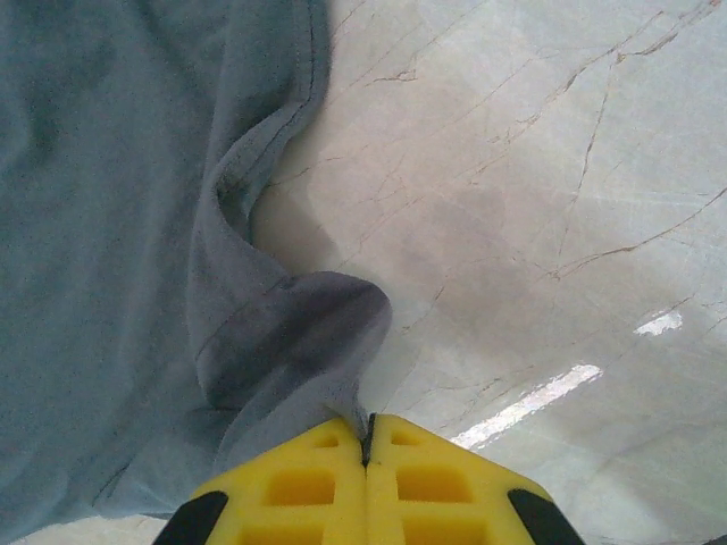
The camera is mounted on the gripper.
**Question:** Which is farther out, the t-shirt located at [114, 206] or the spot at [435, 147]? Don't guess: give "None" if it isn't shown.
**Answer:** The t-shirt located at [114, 206], by depth.

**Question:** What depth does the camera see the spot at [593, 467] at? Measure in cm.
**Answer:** Depth: 18.1 cm.

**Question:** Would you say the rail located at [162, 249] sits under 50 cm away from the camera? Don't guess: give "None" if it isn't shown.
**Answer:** None

